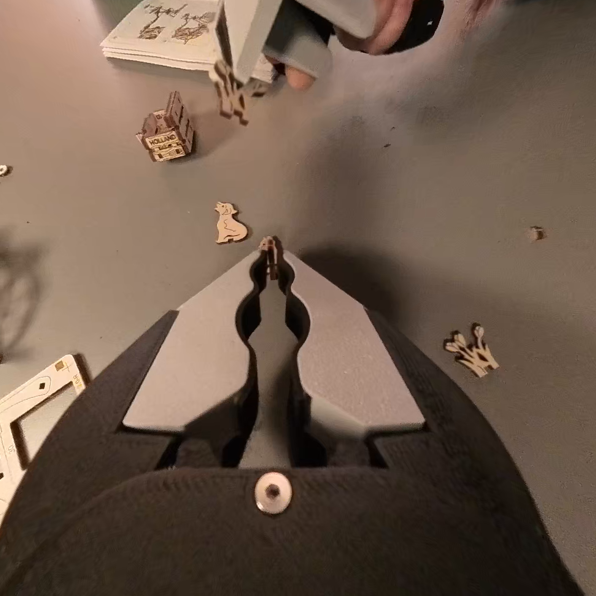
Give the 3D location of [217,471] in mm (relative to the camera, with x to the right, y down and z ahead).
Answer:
(-14, 30, 54)

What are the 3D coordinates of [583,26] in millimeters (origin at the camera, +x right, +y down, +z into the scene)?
(190, -184, 212)

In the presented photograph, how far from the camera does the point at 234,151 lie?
20.1 cm

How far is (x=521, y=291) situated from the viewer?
0.155 metres

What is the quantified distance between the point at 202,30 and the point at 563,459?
34.9cm

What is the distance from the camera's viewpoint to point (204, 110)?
0.710 feet

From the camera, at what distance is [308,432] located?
7.8 centimetres

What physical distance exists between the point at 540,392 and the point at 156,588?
0.156 meters

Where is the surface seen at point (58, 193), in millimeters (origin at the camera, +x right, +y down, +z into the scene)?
(-170, -75, 200)

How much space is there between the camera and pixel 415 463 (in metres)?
0.061

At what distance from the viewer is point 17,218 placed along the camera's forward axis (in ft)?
0.640

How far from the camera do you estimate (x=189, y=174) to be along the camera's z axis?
197 mm

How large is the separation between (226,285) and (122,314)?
9.6 centimetres

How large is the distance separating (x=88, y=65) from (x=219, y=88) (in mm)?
248

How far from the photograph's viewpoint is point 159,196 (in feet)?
0.631

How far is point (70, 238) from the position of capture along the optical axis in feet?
0.611

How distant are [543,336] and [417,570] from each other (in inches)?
5.50

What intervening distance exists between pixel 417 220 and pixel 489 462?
0.444ft
